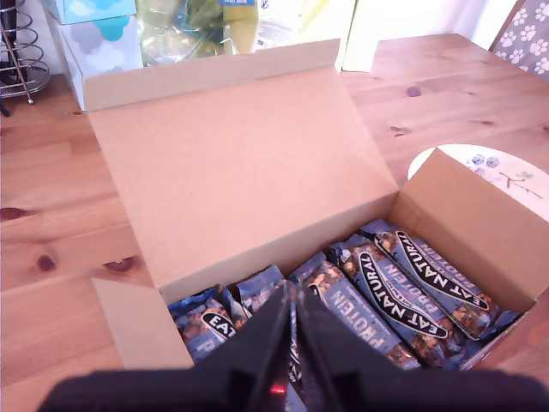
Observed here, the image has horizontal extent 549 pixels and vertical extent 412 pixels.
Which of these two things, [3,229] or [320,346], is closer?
[320,346]

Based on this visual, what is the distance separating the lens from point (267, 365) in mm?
85

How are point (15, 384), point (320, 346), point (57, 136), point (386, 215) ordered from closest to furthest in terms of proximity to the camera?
point (320, 346) → point (15, 384) → point (386, 215) → point (57, 136)

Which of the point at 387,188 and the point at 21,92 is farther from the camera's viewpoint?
the point at 21,92

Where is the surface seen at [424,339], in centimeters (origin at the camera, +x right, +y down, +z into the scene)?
(10.6, 9.5, 28.9)

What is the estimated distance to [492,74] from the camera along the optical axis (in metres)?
0.78

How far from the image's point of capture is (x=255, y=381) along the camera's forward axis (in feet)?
0.24

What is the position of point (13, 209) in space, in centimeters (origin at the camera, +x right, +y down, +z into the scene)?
(-28.5, -0.1, 41.5)

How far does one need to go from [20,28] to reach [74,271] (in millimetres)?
375

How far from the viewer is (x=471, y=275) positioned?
12.76 inches

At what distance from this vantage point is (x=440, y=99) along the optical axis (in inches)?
26.87

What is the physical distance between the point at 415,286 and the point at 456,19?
85.3 cm

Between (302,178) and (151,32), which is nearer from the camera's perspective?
(302,178)

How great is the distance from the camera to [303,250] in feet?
1.11

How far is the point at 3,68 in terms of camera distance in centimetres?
53.7

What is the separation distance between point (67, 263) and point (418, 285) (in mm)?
322

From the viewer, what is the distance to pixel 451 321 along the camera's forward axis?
0.974 ft

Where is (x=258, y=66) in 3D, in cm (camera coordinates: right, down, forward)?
(-1.9, -12.5, 33.8)

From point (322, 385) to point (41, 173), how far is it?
48.0cm

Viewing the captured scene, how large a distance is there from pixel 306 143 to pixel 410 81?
482 mm

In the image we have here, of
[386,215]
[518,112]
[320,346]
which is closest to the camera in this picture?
[320,346]

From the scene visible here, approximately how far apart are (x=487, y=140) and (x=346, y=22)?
301mm

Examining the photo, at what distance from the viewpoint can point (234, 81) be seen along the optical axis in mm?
334
